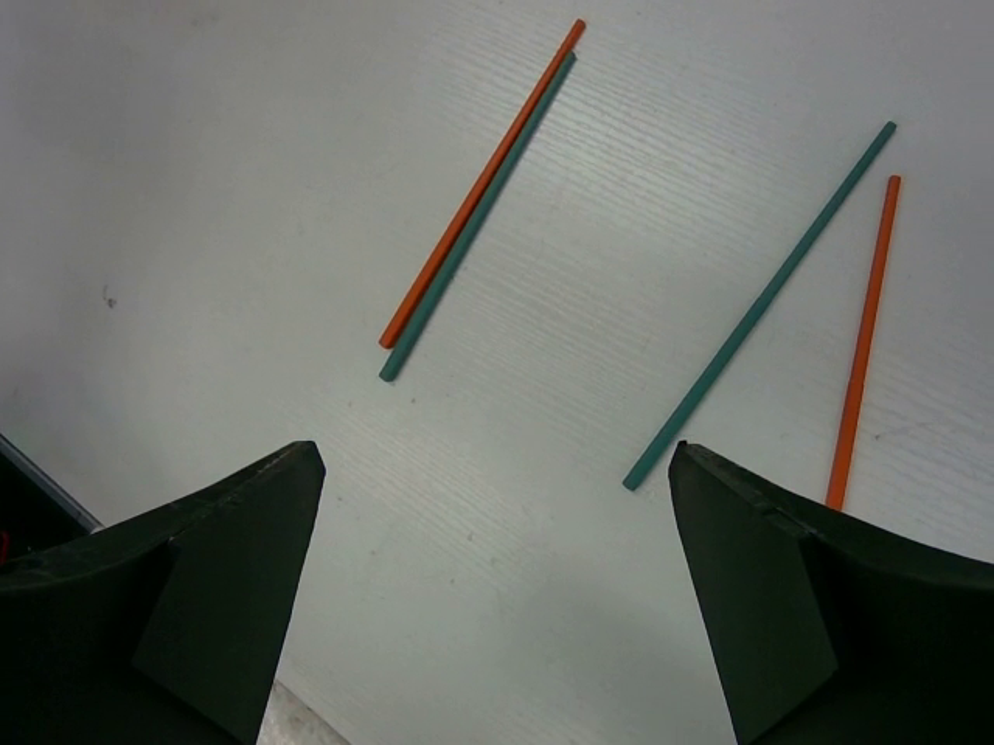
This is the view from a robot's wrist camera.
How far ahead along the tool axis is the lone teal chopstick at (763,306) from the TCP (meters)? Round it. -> 0.11
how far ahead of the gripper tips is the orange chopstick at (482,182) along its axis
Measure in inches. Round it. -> 7
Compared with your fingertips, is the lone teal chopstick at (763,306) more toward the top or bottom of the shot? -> top
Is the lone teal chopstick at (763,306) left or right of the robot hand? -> right
